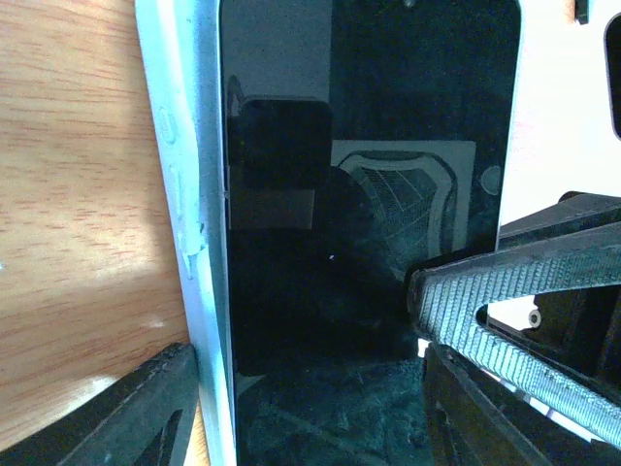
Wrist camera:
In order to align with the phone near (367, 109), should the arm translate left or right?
right
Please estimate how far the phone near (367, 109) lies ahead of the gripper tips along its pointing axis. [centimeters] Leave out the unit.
1.8
